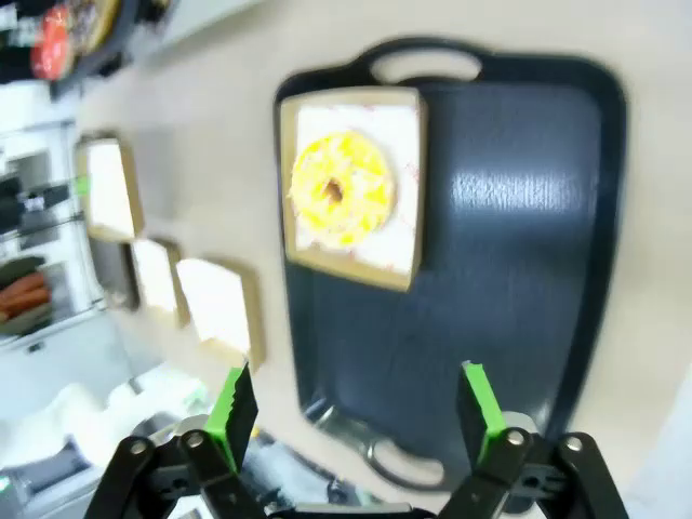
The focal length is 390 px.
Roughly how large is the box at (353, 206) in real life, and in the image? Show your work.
Real size ≈ 15.1 cm
Edges: (353, 88), (353, 279)
Size in the image = 279 − 88 = 191 px
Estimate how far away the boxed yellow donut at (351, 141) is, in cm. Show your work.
Real size ≈ 15.1 cm
Edges: (353, 88), (353, 279)
Size in the image = 279 − 88 = 191 px
Depth = focal length × real size ÷ size in the image = 390 × 15.1 ÷ 191 = 30.8 cm
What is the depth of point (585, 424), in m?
0.27
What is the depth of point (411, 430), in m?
0.38
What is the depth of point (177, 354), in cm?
69.2
